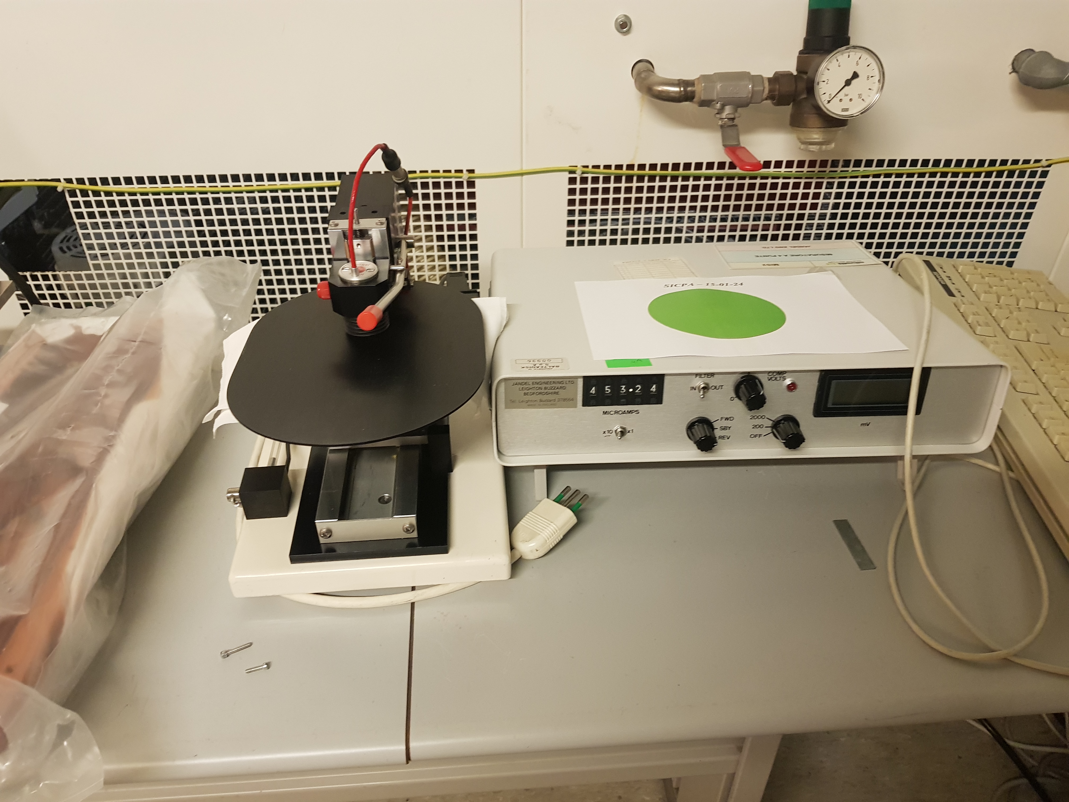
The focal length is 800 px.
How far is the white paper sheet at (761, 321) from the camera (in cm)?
76.5
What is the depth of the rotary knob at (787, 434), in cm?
68.9
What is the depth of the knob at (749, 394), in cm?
66.8
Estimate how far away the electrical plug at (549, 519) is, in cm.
65.5
